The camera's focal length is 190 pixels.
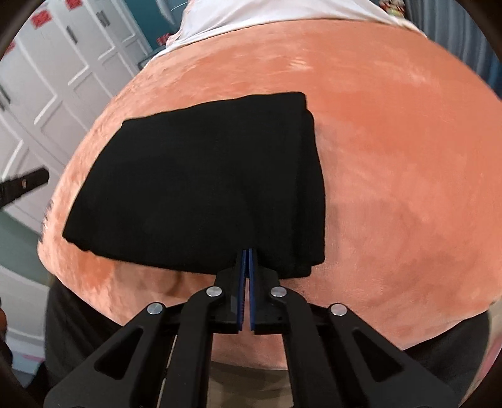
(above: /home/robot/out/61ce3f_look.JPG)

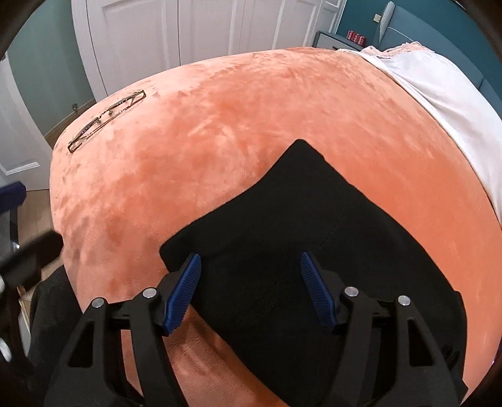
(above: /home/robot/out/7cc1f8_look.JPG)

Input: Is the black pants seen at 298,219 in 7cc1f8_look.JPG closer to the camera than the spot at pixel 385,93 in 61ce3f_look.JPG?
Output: yes
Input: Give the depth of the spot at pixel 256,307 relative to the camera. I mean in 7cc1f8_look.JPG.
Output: about 11.2cm
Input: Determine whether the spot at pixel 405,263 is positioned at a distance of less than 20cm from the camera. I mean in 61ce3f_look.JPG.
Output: yes
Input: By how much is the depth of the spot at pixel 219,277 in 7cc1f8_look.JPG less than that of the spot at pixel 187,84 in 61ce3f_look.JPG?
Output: 24.1cm
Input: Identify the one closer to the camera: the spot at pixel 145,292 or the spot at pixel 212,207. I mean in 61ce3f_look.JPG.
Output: the spot at pixel 212,207
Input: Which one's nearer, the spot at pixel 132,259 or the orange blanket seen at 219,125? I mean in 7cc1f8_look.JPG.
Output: the spot at pixel 132,259
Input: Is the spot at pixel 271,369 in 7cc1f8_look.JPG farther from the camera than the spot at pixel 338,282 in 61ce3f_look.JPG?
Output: no
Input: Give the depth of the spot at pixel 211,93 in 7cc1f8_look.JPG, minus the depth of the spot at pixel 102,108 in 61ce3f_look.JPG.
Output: -79.4cm
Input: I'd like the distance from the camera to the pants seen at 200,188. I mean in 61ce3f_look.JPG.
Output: about 14.4cm
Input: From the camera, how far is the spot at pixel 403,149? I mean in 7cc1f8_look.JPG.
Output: about 23.5cm
